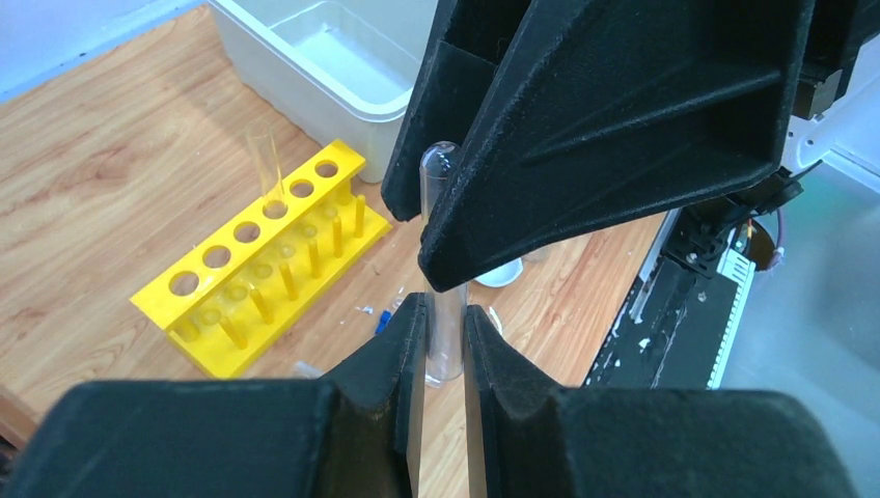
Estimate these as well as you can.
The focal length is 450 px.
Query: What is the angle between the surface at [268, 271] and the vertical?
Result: 85°.
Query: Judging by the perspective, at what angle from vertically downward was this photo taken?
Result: 30°.
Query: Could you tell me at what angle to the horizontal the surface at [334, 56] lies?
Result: 1°.
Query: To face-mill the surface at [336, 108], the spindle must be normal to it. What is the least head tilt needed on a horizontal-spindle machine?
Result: 11°.
